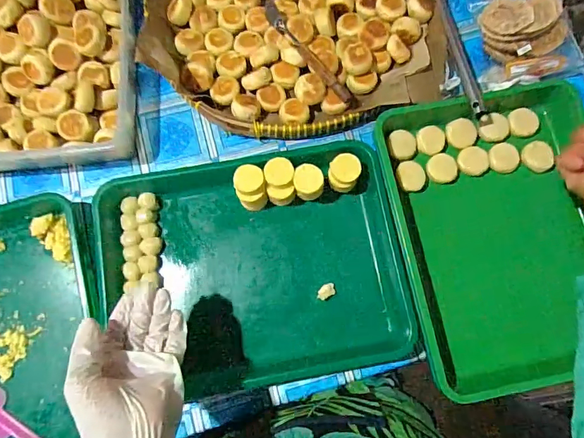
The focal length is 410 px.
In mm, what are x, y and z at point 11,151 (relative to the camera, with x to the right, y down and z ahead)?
(-352, -84, 533)

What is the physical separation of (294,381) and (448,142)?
1.205 ft

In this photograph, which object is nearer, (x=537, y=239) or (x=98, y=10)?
(x=537, y=239)

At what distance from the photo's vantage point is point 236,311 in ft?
1.718

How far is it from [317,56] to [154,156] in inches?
10.20

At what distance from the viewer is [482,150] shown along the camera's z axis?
1.743 ft

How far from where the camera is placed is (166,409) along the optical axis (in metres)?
0.351

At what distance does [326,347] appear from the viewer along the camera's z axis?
517 millimetres

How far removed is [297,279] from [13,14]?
518mm

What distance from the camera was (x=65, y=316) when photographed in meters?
0.528

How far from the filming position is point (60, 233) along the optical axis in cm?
53.3

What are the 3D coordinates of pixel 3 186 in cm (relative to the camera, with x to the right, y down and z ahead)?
(-37.9, -4.3, 56.0)

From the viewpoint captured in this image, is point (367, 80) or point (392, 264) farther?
point (367, 80)

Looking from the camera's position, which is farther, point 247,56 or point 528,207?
point 247,56

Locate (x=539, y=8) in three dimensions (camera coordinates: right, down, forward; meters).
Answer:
(0.342, -0.290, 0.551)

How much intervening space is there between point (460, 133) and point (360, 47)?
17.7 cm

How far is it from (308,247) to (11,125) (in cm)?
41.2

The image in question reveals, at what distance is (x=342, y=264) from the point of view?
53.6 centimetres

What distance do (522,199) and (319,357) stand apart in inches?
12.96

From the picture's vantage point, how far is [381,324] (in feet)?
1.676

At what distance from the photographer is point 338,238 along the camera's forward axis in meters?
0.542
